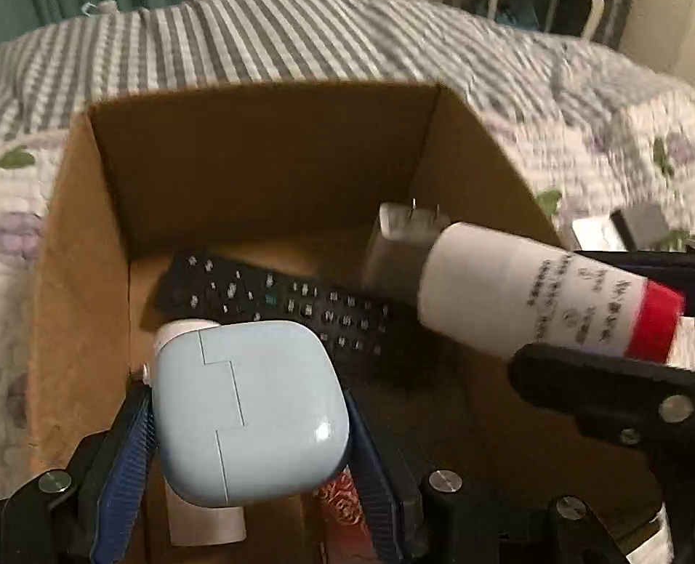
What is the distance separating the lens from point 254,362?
0.105 meters

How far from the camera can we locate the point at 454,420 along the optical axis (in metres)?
0.229

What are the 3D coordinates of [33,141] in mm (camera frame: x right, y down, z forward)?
(-220, -105, 253)

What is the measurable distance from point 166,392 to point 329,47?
1.271 feet

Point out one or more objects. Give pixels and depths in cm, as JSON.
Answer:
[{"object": "grey charger", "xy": [399, 237], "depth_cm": 22.2}, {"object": "black remote", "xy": [273, 295], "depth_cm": 22.6}, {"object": "red packet", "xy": [341, 519], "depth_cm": 18.3}, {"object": "white bottle", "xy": [203, 523], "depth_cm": 15.5}, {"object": "open cardboard box", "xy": [265, 149], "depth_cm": 21.8}, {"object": "pale blue earbud case", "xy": [247, 411], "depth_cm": 9.6}]

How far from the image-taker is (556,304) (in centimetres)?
10.6

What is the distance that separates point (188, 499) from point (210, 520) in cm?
8.5

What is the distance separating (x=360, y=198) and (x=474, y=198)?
3.07 inches

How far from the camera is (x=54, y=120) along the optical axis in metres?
0.278

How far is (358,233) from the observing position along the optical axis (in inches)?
11.13

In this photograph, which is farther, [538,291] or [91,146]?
[91,146]

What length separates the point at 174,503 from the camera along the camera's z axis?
6.21 inches

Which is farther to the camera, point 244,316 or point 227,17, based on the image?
point 227,17

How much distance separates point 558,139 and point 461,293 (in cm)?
33.2

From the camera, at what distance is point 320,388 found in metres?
0.105

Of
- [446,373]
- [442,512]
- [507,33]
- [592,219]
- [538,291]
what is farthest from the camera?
[507,33]

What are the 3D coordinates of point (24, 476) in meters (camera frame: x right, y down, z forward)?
(-0.152, 0.098, 0.161)

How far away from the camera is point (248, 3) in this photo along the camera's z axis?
0.437 meters
